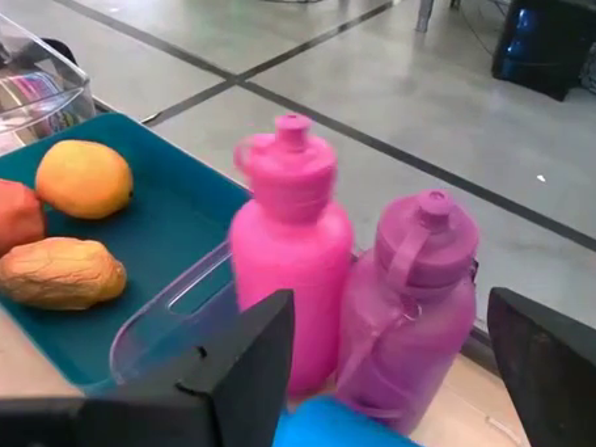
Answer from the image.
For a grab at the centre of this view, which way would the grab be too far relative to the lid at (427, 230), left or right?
left
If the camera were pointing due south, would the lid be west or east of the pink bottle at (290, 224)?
west
